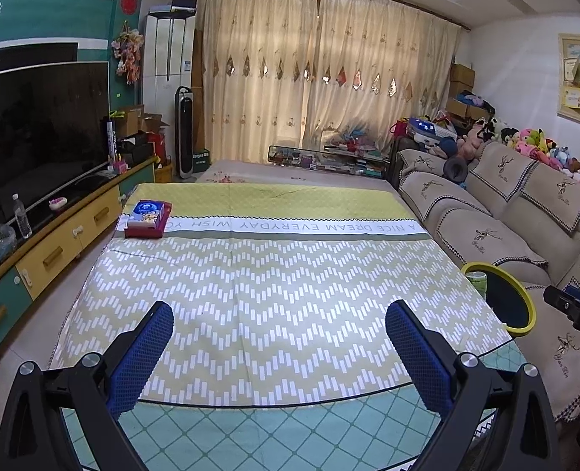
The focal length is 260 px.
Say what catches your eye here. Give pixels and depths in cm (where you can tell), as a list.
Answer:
- red tissue box (147, 219): 38.5 cm
- TV cabinet (36, 251)
- table (279, 276): 35.4 cm

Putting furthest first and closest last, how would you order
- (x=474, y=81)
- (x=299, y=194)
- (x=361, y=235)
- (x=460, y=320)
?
(x=474, y=81)
(x=299, y=194)
(x=361, y=235)
(x=460, y=320)

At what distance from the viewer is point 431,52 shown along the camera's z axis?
2.088 m

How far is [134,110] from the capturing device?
65.69 inches

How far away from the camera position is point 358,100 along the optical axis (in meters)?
2.569

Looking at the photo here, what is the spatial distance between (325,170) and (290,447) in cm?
257.5

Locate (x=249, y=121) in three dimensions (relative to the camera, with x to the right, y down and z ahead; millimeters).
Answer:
(-439, -1275, 2714)

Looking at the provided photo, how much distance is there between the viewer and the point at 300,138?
2902mm

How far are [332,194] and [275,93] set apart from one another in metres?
2.514

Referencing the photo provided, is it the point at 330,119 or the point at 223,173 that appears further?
the point at 330,119

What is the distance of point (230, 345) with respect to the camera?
0.820 ft

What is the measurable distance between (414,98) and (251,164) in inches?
79.12

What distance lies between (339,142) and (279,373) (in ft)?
9.413

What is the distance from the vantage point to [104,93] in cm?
139.6

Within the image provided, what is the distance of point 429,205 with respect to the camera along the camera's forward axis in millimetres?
1626

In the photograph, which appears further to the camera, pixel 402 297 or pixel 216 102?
pixel 216 102

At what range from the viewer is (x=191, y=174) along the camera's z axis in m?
2.500

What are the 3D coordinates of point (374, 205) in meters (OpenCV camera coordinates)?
(0.192, -0.066, 0.569)
